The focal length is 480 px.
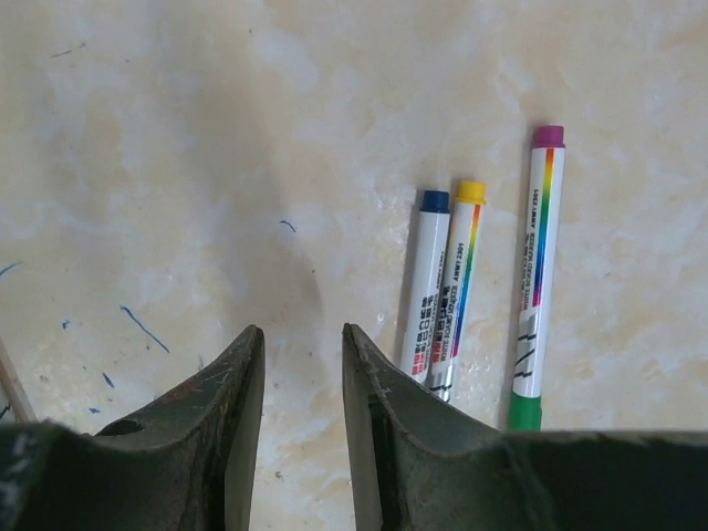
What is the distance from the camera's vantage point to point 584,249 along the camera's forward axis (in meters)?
0.190

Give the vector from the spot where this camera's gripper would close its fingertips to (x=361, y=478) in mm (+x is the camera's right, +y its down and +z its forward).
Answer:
(17, 23, -49)

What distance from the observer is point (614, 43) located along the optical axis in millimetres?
178

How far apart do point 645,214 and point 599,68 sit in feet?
0.189

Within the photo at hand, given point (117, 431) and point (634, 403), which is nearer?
point (117, 431)

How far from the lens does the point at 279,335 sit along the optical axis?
0.590 ft

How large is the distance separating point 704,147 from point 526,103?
72mm

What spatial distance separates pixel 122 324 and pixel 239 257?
51 mm

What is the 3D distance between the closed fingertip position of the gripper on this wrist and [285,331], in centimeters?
3.4

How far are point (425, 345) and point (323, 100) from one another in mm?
96

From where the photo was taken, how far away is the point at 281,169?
17.0cm

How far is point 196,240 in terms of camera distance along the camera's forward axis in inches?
6.69

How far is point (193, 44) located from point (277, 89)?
3.2cm

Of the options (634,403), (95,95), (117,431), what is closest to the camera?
(117,431)

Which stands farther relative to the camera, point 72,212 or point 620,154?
point 620,154

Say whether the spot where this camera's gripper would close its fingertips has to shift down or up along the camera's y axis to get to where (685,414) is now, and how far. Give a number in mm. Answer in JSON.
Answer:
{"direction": "down", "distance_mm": 41}

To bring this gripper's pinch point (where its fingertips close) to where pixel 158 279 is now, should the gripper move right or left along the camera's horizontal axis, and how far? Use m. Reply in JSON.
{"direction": "left", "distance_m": 0.056}

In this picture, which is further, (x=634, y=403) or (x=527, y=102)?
(x=634, y=403)

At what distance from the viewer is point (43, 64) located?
0.503 ft

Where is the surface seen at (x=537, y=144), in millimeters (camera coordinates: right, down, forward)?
(65, -44, 177)

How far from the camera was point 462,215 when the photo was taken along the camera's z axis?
0.569 ft

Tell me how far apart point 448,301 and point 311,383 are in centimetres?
6.1

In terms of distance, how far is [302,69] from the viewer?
6.49 inches

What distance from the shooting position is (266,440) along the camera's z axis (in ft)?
0.611

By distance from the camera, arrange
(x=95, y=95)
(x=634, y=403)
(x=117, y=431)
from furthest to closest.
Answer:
(x=634, y=403), (x=95, y=95), (x=117, y=431)

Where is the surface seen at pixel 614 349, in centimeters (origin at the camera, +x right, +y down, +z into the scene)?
(10.4, 3.3, 19.9)

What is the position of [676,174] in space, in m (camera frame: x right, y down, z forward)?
(0.121, -0.034, 0.189)
